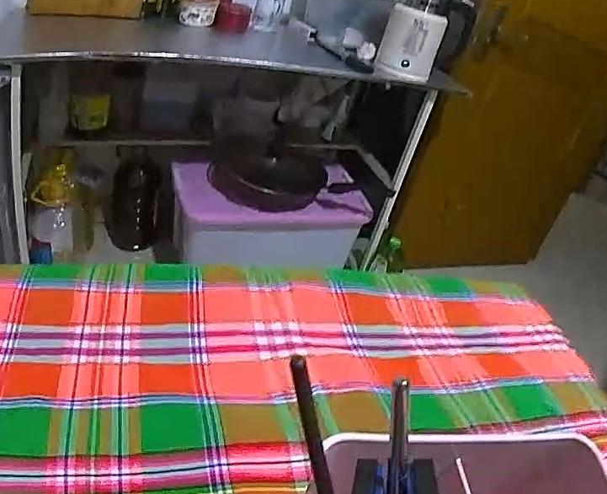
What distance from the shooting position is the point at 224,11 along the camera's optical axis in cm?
130.2

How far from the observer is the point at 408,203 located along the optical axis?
162.9cm

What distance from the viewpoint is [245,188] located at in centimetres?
134.2

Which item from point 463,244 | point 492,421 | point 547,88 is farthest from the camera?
point 463,244

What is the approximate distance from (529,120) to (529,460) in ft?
5.27

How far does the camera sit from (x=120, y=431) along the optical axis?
1.045 feet

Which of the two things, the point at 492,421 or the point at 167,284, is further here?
the point at 167,284

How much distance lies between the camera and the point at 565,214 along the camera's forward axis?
2747 millimetres

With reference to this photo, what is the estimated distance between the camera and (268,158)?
1.40 metres

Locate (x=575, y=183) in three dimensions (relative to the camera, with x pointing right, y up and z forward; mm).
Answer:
(1098, 299, 1917)

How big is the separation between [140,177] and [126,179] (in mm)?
45

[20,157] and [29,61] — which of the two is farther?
[20,157]

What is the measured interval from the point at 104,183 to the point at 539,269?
1.79 m

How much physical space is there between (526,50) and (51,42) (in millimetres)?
1287

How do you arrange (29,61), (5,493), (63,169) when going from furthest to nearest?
(63,169) → (29,61) → (5,493)

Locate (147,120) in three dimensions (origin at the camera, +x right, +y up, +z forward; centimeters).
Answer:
(-44.9, 36.7, 140.6)

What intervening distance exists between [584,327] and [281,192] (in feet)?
4.48

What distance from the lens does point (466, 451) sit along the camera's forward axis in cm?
21.3

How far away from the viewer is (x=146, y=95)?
1364 millimetres

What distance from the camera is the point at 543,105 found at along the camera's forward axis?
1570mm

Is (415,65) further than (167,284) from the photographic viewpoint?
Yes

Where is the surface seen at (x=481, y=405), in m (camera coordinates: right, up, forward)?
(0.150, -0.133, 0.404)

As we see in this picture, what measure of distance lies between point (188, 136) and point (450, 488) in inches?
53.78
